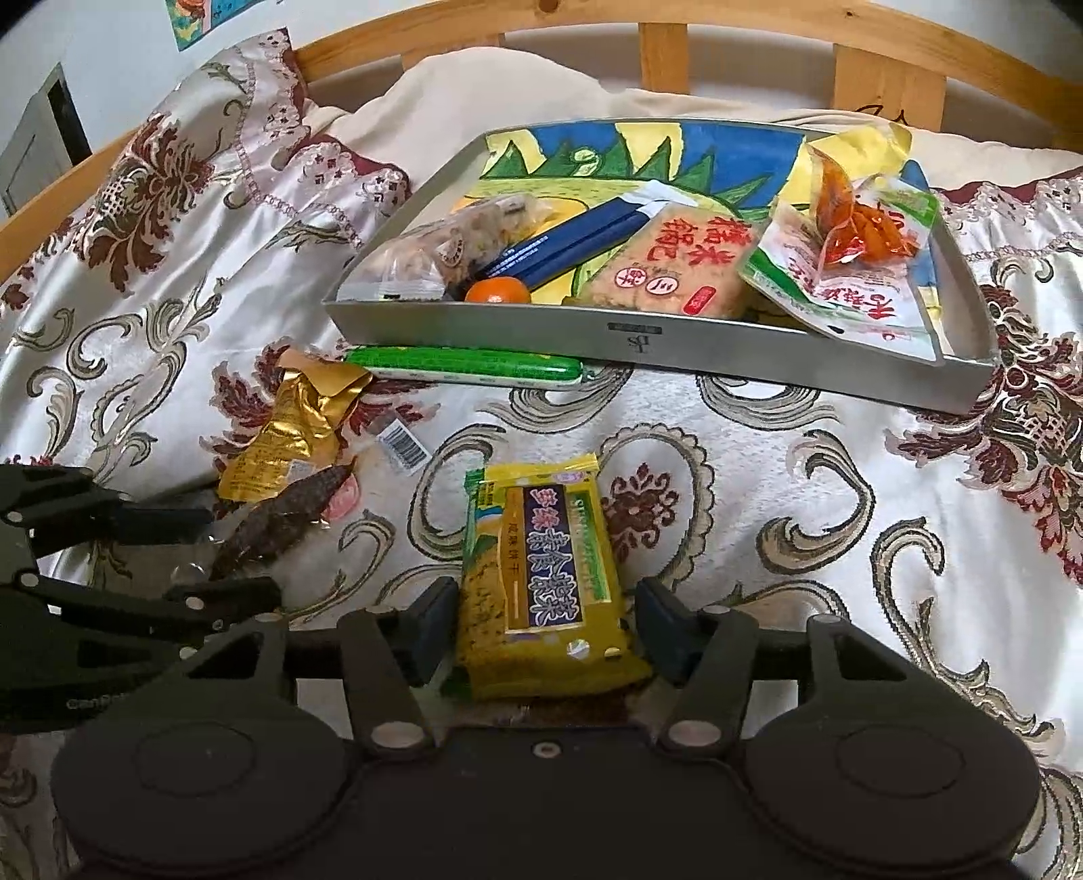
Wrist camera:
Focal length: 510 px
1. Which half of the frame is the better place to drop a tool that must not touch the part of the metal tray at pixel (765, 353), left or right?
Left.
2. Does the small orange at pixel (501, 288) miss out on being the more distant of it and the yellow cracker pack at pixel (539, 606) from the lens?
No.
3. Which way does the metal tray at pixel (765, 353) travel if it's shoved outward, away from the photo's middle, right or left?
Right.
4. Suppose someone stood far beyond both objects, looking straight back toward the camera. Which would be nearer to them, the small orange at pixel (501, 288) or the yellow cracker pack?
The small orange.
